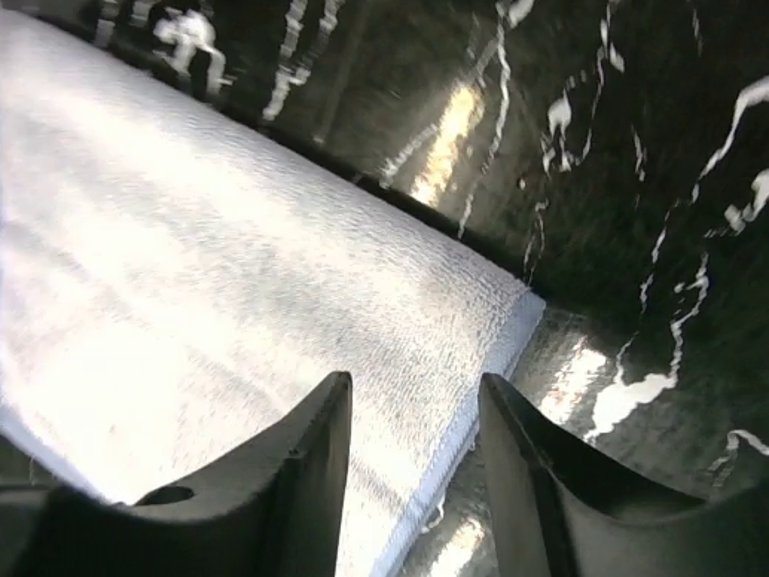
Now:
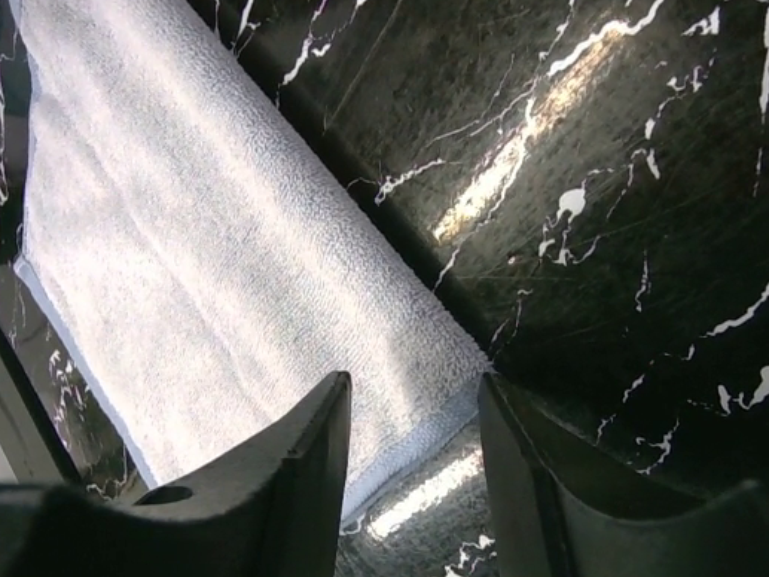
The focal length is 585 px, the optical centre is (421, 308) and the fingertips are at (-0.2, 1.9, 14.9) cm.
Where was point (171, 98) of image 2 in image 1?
[158, 168]
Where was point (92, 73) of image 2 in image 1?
[66, 176]
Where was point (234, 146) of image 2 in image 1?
[239, 180]
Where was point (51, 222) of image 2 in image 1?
[28, 350]
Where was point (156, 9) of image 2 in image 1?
[131, 89]
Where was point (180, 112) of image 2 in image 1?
[169, 178]
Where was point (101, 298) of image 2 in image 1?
[104, 405]
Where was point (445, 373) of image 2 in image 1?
[493, 300]
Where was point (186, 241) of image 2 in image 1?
[198, 298]
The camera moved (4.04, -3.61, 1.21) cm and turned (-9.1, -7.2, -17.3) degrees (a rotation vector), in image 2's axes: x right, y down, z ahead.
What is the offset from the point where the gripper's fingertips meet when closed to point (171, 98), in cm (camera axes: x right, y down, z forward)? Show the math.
Match in image 1: (158, 168)
Lens distortion: small
With the camera's turn undone = (158, 168) rotated by (9.1, 7.2, 17.3) degrees = (295, 11)
Disparity in x = 295 - 171 = 124 px
Pixels from centre = 295 - 421 = -126 px
Depth = (focal length * move right - pixels from centre * move ahead) / disparity = (585 * 4.04 - (-126) * 1.21) / 124 = (2363.4 - (-152.46)) / 124 = 2515.86 / 124 = 20.3 cm
Right of the camera = (x - centre x) * depth / focal length = (171 - 421) * 20.3 / 585 = -8.7 cm
Down from the camera = (y - centre y) * depth / focal length = (98 - 308) * 20.3 / 585 = -7.3 cm
From the fingertips = (right, down, depth) - fingertips = (-8.7, -7.3, 20.3) - (-0.2, 1.9, 14.9) = (-8.5, -9.2, 5.4) cm
Between the fingers? no
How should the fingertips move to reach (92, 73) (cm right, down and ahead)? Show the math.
Match in image 1: (66, 176)
Lens distortion: small
With the camera's turn undone = (66, 176) rotated by (9.1, 7.2, 17.3) degrees = (208, -4)
Disparity in x = 208 - 92 = 116 px
Pixels from centre = 208 - 421 = -213 px
Depth = (focal length * move right - pixels from centre * move ahead) / disparity = (585 * 4.04 - (-213) * 1.21) / 116 = (2363.4 - (-257.73)) / 116 = 2621.13 / 116 = 22.6 cm
Right of the camera ≈ -12.9 cm
Down from the camera ≈ -9.2 cm
From the fingertips = (right, down, depth) - fingertips = (-12.9, -9.2, 22.6) - (-0.2, 1.9, 14.9) = (-12.7, -11.1, 7.7) cm
Between the fingers? no
